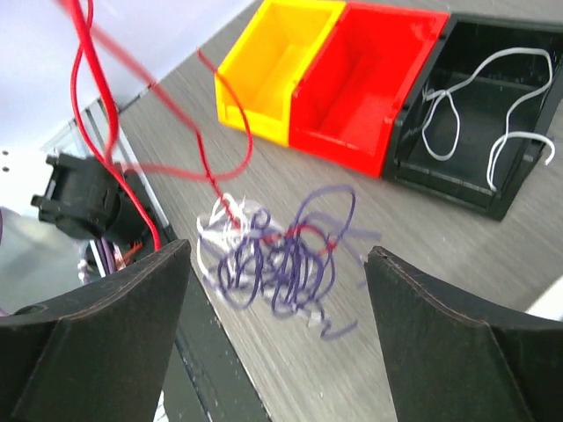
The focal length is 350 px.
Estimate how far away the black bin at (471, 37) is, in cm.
33.0
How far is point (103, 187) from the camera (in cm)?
38.3
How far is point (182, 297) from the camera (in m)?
0.144
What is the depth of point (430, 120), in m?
0.394
